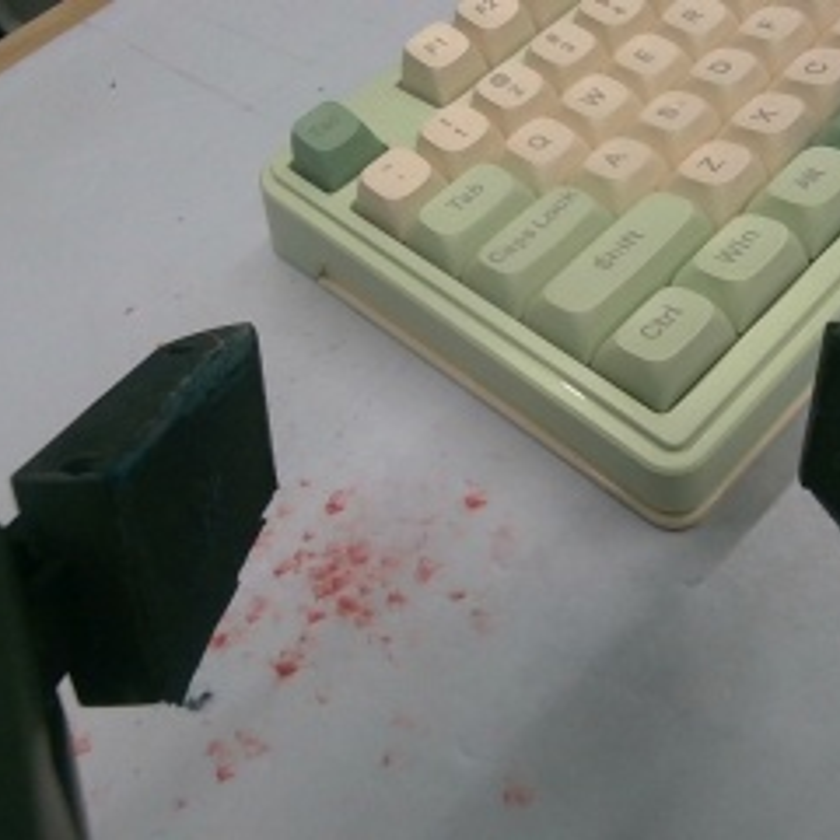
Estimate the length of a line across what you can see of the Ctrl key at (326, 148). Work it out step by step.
Real size ~ 1.9 cm
Edge pixels: (301, 174), (355, 120)
Size in the image = sqrt((355 - 301)**2 + (174 - 120)**2) = 76 px
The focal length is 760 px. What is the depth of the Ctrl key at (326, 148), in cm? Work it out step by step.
Depth = focal length * real size / size in the image = 760 * 1.9 / 76 = 19.0 cm
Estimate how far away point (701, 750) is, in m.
0.13
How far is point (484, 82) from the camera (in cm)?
18.6
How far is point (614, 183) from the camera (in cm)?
16.3
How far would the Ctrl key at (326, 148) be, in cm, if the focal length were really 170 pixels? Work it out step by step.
Depth = focal length * real size / size in the image = 170 * 1.9 / 76 = 4.2 cm
